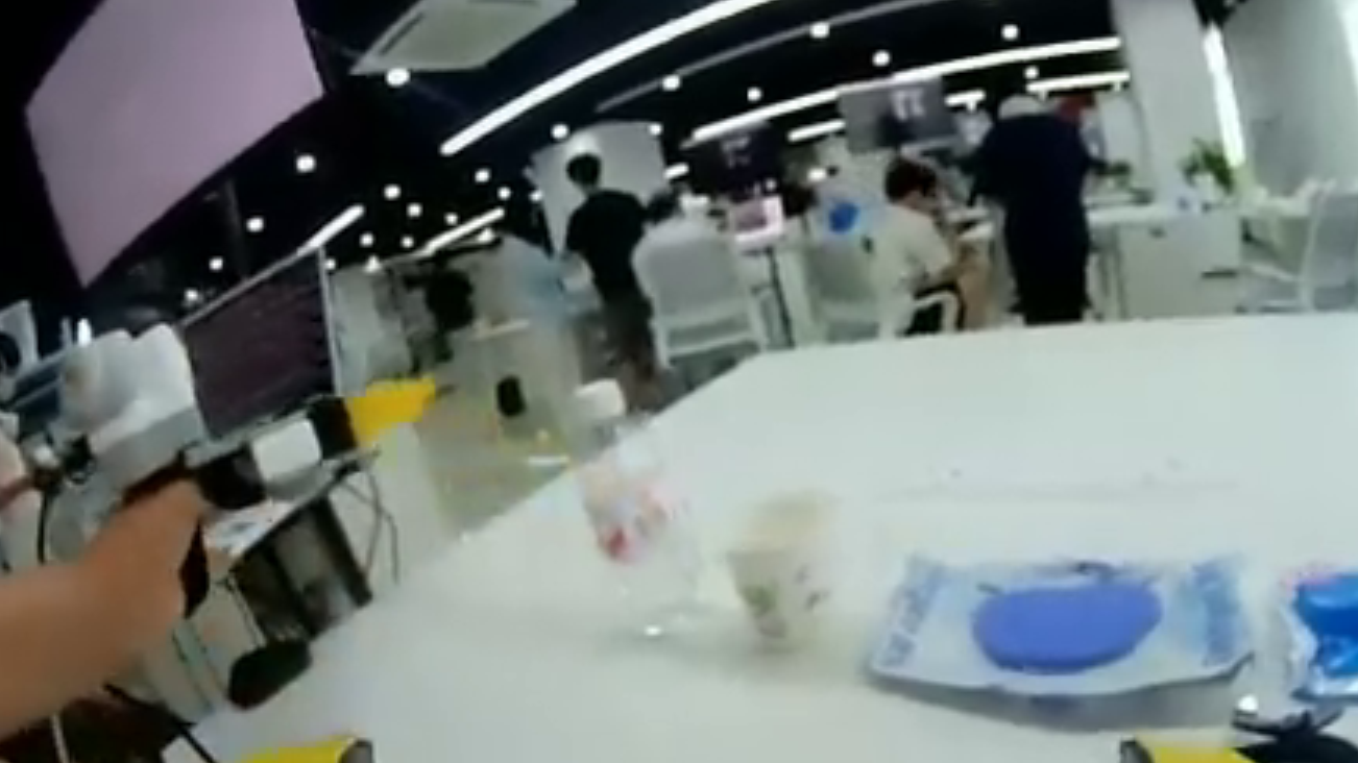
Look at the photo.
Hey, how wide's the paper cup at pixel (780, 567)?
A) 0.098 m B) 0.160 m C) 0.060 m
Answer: C
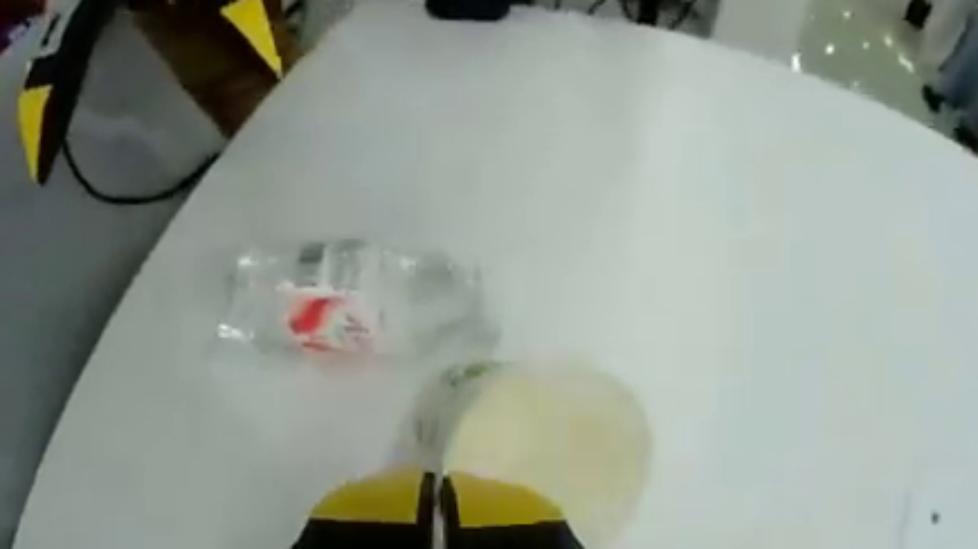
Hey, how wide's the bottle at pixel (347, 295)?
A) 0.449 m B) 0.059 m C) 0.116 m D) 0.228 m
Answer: B
